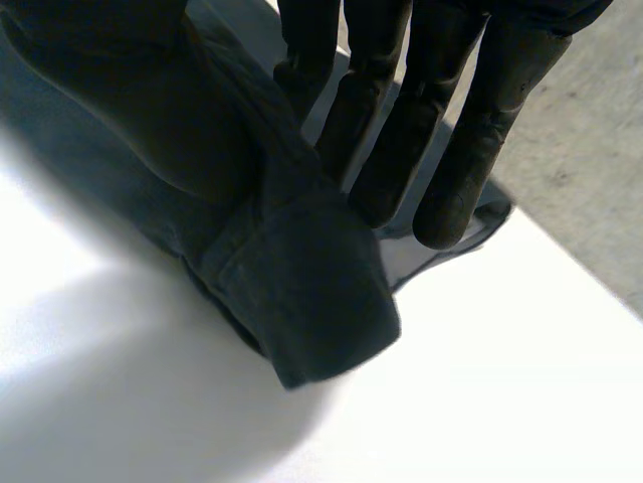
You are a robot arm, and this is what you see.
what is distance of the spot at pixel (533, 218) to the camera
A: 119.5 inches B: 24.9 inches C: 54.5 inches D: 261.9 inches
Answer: B: 24.9 inches
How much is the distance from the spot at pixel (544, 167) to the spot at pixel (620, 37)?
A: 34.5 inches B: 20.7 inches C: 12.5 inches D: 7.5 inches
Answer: D: 7.5 inches
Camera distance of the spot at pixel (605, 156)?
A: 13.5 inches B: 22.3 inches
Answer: B: 22.3 inches
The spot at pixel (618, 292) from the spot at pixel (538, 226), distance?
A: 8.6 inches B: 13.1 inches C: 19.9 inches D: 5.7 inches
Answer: D: 5.7 inches
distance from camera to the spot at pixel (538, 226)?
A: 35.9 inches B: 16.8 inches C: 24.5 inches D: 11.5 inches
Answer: C: 24.5 inches
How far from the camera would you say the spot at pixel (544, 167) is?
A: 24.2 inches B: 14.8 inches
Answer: A: 24.2 inches
